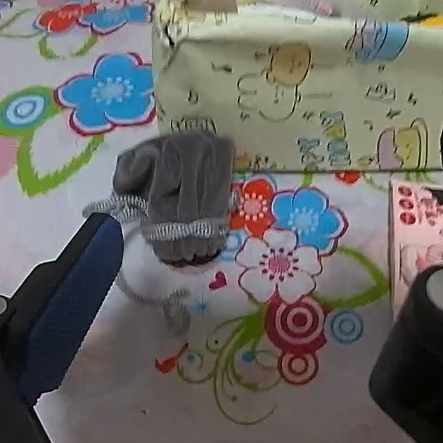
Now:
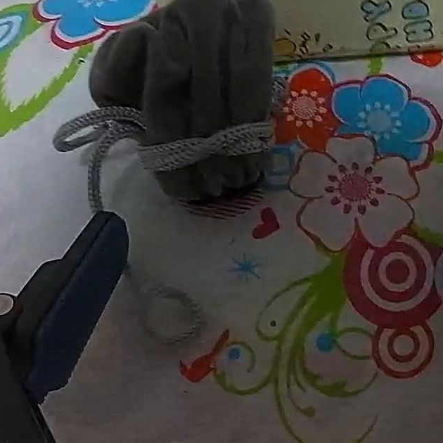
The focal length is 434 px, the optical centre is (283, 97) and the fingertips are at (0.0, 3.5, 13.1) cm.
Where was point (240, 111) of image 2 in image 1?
[208, 210]
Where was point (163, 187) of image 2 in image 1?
[155, 251]
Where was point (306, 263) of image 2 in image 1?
[241, 308]
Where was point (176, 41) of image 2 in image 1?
[172, 162]
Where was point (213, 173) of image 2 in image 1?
[188, 246]
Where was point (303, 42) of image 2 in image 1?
[256, 161]
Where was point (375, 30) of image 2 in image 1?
[308, 157]
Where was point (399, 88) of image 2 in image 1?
[321, 199]
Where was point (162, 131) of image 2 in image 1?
[158, 217]
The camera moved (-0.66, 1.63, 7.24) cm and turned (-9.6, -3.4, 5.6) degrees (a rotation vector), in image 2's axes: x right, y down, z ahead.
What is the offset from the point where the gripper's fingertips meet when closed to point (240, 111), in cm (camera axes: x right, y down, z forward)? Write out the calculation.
In image 1: (208, 210)
Lens distortion: too large to triangulate
Depth by eye ≈ 11.6 cm
Right of the camera = (x − centre x) × depth ÷ focal length = (240 − 283) × 11.6 ÷ 434 = -1.1 cm
Down from the camera = (y − centre y) × depth ÷ focal length = (111 − 97) × 11.6 ÷ 434 = 0.4 cm
Offset = (right, down, depth) − fingertips = (-1.1, 0.4, 11.6) − (0.0, 3.5, 13.1) = (-1.1, -3.1, -1.5) cm
Between the fingers? no
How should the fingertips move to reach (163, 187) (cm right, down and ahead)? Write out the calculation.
In image 1: (155, 251)
Lens distortion: too large to triangulate
Depth by eye ≈ 11.7 cm
Right of the camera ≈ -3.4 cm
Down from the camera ≈ 2.5 cm
Offset = (right, down, depth) − fingertips = (-3.4, 2.5, 11.7) − (0.0, 3.5, 13.1) = (-3.4, -1.0, -1.4) cm
Between the fingers? maybe
